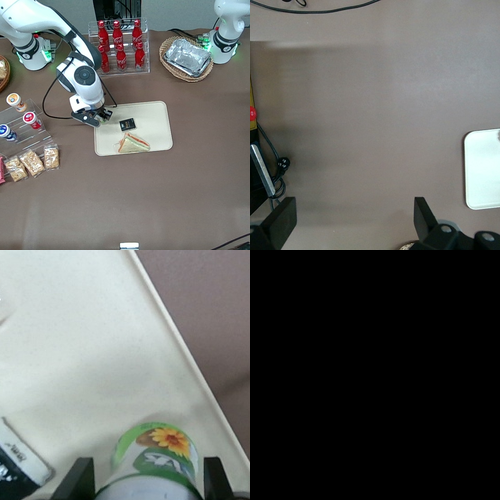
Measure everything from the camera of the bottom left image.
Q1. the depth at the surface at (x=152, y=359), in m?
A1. 0.243

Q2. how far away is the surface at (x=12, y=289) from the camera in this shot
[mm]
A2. 243

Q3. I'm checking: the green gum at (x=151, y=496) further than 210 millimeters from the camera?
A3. nope

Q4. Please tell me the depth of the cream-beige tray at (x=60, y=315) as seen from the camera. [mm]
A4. 243

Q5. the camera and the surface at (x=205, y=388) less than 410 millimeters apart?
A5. yep

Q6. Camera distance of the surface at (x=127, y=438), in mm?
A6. 203

